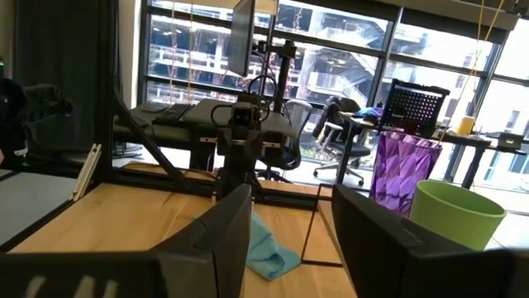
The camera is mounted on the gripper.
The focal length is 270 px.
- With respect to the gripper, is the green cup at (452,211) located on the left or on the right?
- Right.
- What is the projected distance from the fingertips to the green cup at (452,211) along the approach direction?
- 133 millimetres.
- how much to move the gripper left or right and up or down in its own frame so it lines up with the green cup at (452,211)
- 173 millimetres right; 97 millimetres down.
